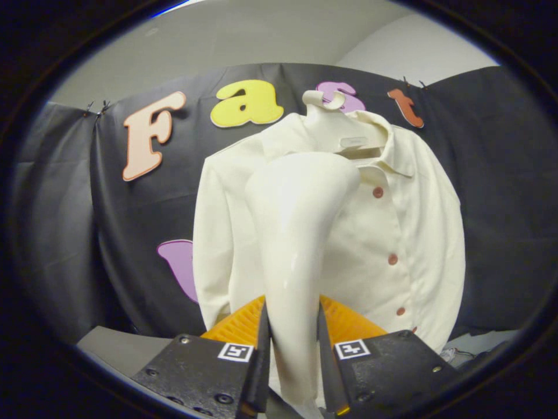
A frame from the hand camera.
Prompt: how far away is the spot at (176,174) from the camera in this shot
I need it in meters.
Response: Approx. 0.505 m.

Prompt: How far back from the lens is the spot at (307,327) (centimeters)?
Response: Approx. 9.4 cm.

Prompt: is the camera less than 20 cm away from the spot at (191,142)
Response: No.

